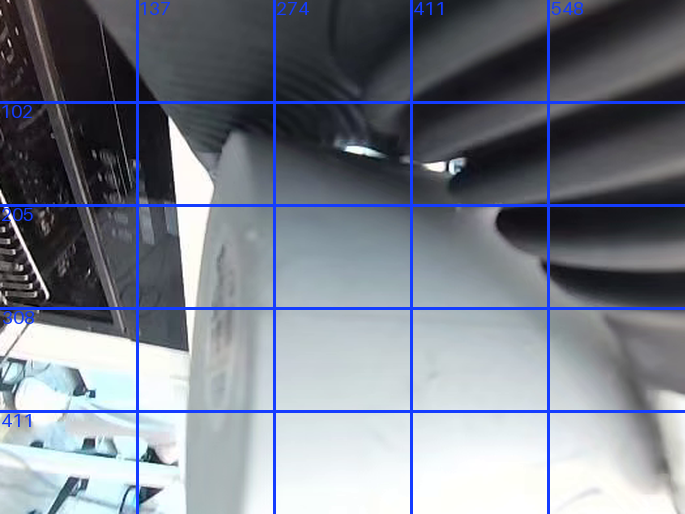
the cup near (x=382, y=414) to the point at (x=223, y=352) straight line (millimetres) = 30
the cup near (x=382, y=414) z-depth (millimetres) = 61
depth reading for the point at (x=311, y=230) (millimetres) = 68
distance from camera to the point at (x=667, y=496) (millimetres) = 74
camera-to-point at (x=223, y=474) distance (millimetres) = 64
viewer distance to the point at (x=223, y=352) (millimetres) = 72
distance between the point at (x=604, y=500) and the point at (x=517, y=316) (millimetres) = 37
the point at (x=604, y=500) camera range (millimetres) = 70
